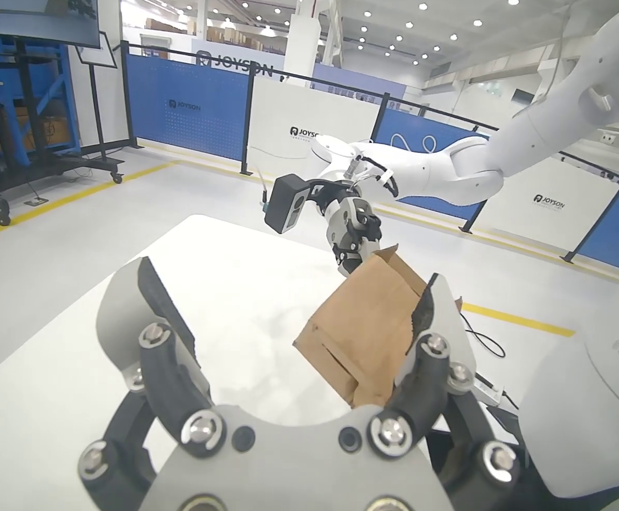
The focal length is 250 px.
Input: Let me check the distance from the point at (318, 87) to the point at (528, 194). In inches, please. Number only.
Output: 109.5
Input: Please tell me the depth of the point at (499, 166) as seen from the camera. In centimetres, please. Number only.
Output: 40.6
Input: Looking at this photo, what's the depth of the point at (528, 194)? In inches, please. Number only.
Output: 115.6
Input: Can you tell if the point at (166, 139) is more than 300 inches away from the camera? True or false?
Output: False
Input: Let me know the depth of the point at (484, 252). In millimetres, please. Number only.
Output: 2740
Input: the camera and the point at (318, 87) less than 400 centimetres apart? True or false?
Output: True
